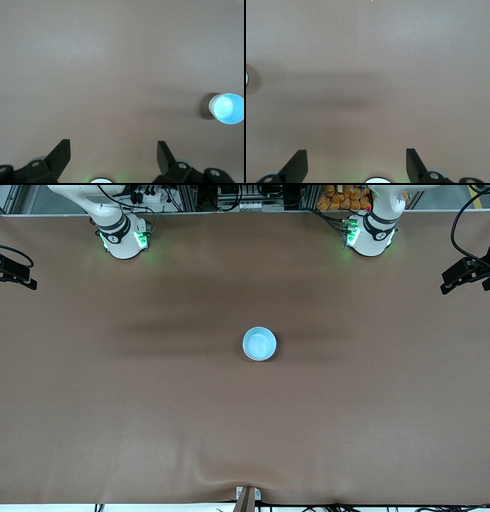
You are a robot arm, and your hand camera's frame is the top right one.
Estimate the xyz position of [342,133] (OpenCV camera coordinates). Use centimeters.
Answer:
(-10.2, 17.0, 68.1)

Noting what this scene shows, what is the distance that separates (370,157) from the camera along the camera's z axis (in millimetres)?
695

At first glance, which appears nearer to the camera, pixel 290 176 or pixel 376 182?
pixel 290 176

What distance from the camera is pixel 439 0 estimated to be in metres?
0.518

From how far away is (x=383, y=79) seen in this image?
60.3 cm

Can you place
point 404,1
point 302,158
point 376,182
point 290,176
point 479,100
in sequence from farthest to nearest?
point 376,182 > point 479,100 > point 404,1 > point 302,158 > point 290,176

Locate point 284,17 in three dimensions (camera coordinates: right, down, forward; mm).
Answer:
(-298, -262, 591)

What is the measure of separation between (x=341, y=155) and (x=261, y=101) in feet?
1.319

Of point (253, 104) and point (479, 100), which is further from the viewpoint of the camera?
point (253, 104)

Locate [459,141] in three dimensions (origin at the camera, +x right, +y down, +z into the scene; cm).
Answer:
(34.3, 18.7, 62.9)

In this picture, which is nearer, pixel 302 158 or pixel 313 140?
pixel 302 158

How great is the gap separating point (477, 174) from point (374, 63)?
23.34 inches

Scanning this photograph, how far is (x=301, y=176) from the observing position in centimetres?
13.7

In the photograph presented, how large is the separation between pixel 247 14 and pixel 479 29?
798mm

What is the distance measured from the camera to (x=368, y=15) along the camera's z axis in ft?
1.819

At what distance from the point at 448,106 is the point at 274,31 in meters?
0.686

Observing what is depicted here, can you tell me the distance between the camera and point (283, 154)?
74.6cm

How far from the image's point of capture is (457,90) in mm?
581

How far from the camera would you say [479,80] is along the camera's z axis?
1.850 feet

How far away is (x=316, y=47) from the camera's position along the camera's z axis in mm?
604

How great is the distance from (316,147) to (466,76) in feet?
2.105

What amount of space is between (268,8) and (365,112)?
0.517 metres

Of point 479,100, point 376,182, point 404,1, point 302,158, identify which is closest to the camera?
point 302,158
